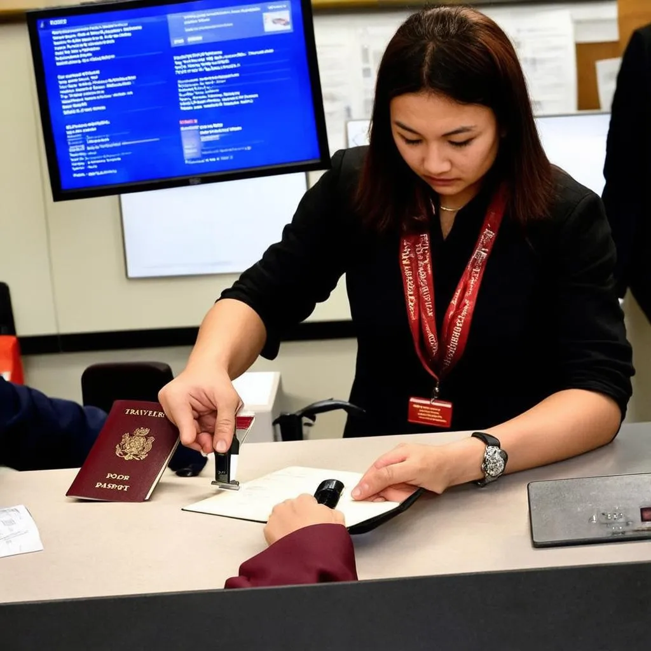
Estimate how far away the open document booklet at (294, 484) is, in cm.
127.9
